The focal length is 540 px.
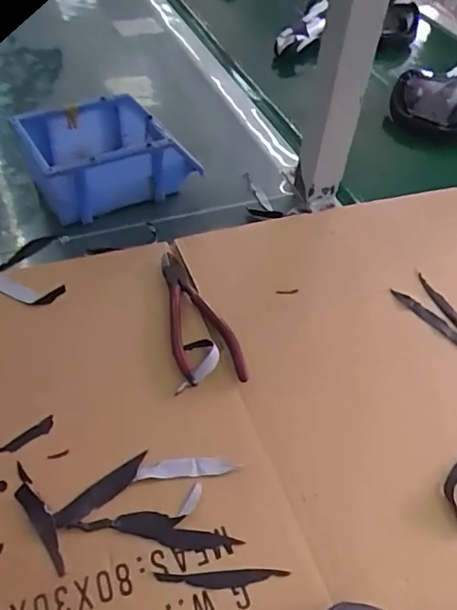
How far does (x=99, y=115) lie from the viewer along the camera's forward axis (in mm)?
638

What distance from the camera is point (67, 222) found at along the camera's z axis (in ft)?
1.935

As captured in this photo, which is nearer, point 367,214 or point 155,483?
point 155,483

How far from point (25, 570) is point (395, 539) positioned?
25.2cm

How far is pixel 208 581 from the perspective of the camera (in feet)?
1.174

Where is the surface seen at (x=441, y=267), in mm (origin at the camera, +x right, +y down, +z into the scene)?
(224, -40, 567)

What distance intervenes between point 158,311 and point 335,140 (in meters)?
0.286

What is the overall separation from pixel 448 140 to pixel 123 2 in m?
0.693

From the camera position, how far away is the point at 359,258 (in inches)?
22.59

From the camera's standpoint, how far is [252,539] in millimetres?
376

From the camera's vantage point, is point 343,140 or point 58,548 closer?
point 58,548

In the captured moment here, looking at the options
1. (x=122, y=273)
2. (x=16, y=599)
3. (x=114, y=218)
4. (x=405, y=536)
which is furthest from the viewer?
(x=114, y=218)

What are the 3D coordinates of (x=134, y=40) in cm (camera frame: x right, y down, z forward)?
(-16.7, -47.0, 96.8)

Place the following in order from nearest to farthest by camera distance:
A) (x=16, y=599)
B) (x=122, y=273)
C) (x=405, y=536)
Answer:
(x=16, y=599)
(x=405, y=536)
(x=122, y=273)

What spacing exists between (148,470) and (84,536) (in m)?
0.061

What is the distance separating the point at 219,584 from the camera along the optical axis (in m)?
0.358

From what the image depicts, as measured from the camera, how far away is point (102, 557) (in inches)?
14.24

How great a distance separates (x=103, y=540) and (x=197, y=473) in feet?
0.258

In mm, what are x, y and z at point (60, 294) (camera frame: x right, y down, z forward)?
(-154, -10, 500)

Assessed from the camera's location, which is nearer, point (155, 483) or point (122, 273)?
point (155, 483)

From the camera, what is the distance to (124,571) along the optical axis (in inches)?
14.09

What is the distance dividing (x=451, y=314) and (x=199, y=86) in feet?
2.088

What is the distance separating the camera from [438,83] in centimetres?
86.2
